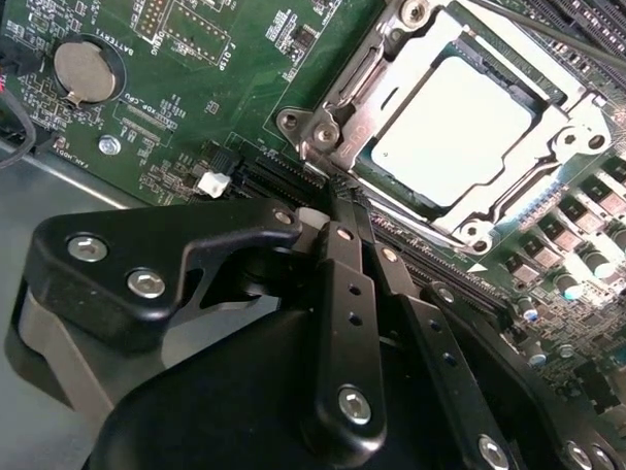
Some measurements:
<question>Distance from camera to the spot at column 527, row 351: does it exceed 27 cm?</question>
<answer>Nope.</answer>
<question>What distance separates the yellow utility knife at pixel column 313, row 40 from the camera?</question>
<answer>Not visible.</answer>
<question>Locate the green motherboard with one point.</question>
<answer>column 191, row 96</answer>
